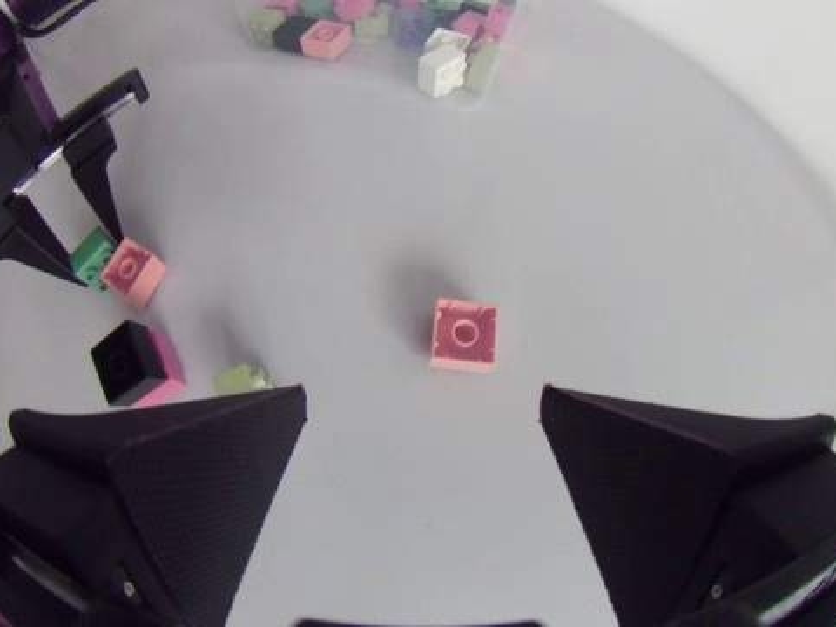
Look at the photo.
If each half of the frame held a separate inventory, which half's inventory, right or left, would contain the green brick at [89, 258]?
Left

Is the pixel column number of the green brick at [89, 258] lower than that of the image's centre column?
Yes

